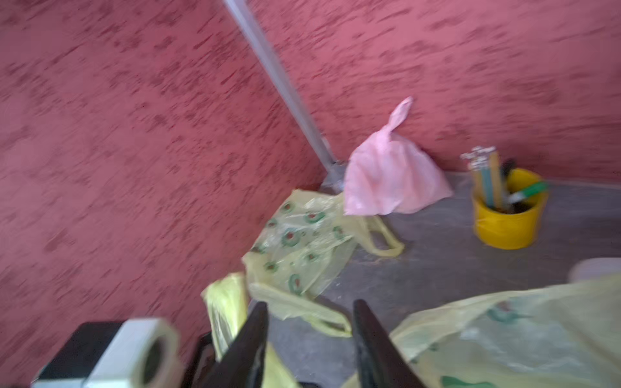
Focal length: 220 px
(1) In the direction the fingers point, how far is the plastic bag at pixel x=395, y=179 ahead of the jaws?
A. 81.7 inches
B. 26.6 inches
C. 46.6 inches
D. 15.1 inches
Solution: D. 15.1 inches
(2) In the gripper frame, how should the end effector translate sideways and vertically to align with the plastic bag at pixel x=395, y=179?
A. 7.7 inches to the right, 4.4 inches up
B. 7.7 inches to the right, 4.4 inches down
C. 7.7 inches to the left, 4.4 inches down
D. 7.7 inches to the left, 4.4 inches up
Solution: B. 7.7 inches to the right, 4.4 inches down
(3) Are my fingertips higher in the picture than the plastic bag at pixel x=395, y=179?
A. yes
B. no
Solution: B. no
